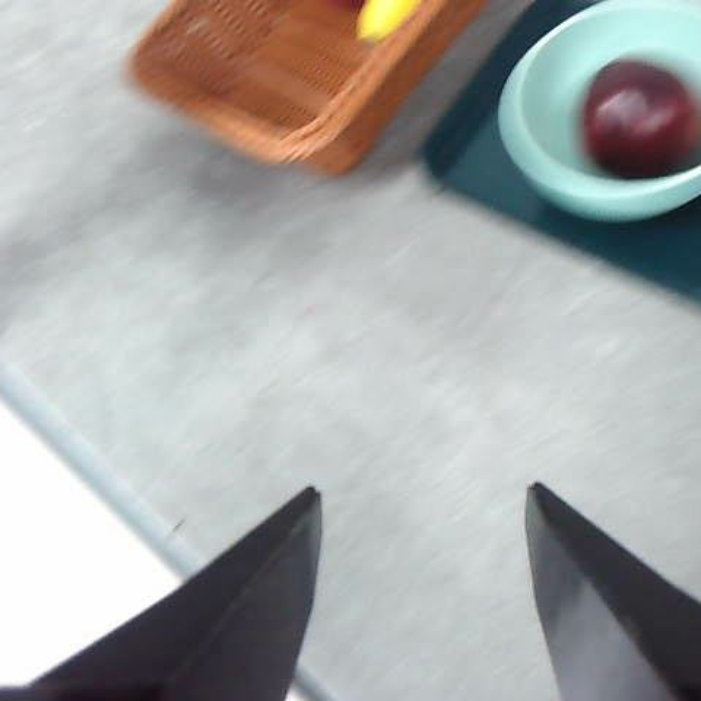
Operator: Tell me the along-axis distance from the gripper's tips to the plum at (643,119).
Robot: Estimated 9.0 in.
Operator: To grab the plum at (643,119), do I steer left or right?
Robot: The plum at (643,119)? right.
